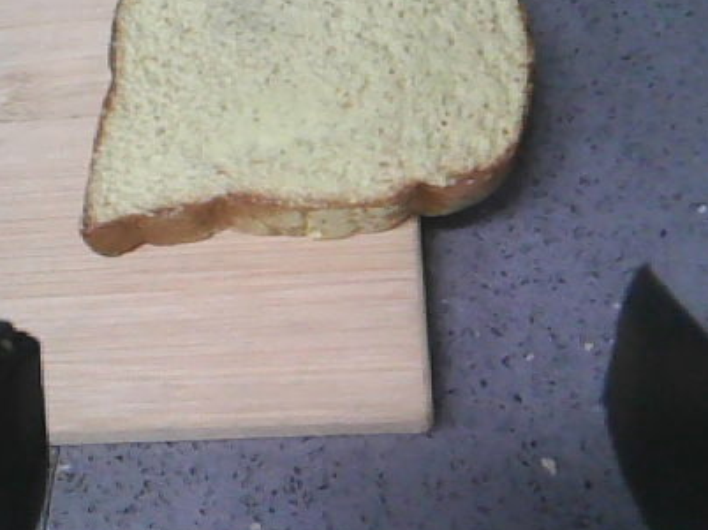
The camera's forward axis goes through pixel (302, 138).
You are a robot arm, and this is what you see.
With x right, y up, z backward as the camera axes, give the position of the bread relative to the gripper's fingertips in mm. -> (3, 48, -162)
